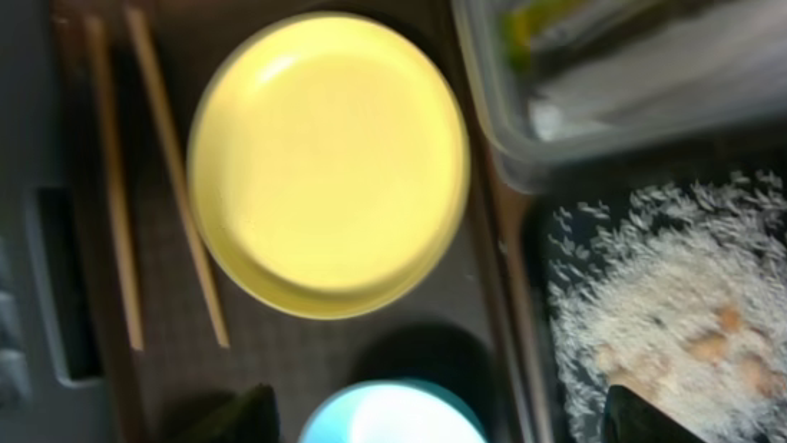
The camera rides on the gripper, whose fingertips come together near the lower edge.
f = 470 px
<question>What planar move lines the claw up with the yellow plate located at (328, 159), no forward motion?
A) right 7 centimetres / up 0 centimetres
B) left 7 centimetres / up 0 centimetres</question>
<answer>B</answer>
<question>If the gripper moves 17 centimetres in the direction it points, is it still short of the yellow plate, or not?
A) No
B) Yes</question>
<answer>B</answer>
